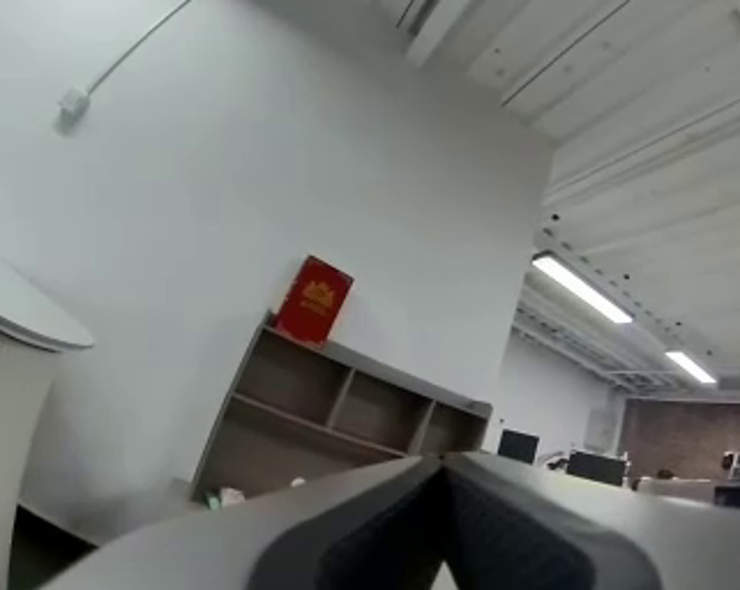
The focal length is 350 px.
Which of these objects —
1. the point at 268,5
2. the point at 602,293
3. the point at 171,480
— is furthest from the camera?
the point at 602,293

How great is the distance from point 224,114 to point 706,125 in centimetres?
218.2

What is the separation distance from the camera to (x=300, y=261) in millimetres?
1181

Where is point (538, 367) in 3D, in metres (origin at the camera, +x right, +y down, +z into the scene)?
(2.228, 0.988, 4.249)

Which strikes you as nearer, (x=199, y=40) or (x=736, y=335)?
(x=199, y=40)

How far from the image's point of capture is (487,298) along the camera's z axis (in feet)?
4.762

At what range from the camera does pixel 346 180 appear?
128.9 cm

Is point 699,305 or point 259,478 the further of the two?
point 699,305

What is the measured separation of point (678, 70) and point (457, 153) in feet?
3.673

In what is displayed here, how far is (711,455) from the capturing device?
3118mm

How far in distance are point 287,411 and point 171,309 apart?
0.473 meters

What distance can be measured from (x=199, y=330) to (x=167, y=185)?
486 millimetres

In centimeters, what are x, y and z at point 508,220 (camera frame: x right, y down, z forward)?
(66.4, -36.6, 157.0)

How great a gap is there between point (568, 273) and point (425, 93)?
158.6 cm

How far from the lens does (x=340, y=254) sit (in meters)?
1.236

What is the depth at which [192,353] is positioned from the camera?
1.015 meters

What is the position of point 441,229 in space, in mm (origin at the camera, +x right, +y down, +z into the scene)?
(297, -277, 1416)

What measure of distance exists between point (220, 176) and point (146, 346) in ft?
1.956

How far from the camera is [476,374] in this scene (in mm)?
1370

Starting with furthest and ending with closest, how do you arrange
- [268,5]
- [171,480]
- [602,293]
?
1. [602,293]
2. [268,5]
3. [171,480]

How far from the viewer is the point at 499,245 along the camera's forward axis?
152.2cm

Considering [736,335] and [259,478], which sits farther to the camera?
[736,335]

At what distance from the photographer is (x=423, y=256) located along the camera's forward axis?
1361 millimetres
